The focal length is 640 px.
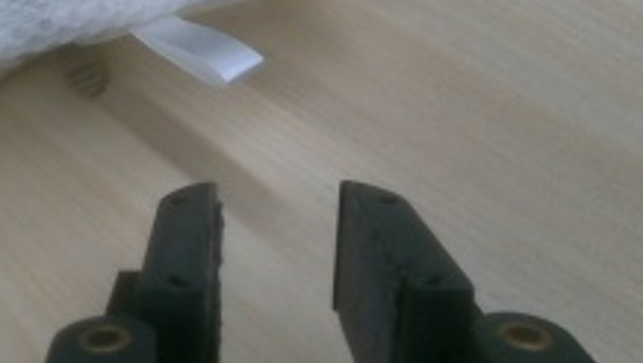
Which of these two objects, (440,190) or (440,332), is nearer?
(440,332)

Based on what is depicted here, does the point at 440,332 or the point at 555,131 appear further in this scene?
the point at 555,131

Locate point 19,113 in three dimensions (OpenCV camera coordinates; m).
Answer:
(-0.081, -0.018, 0.163)

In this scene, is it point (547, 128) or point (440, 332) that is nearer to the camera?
point (440, 332)

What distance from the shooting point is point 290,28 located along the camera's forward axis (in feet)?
0.571

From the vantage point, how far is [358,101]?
0.538 feet

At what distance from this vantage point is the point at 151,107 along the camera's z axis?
0.164 m

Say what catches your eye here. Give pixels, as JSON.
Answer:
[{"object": "tag", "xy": [202, 51]}]

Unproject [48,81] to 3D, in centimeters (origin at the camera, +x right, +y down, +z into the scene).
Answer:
(-7.5, -2.8, 16.8)

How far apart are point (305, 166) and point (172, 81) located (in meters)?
0.044

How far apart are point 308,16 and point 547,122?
0.216 feet

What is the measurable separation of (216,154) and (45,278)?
1.99 inches

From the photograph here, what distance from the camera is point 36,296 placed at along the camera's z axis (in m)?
0.140

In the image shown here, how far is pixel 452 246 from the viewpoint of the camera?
6.00 inches

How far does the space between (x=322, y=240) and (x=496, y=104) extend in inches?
2.21

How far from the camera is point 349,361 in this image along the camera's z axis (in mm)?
142

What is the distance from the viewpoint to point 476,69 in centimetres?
17.0

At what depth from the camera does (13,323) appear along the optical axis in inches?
5.44
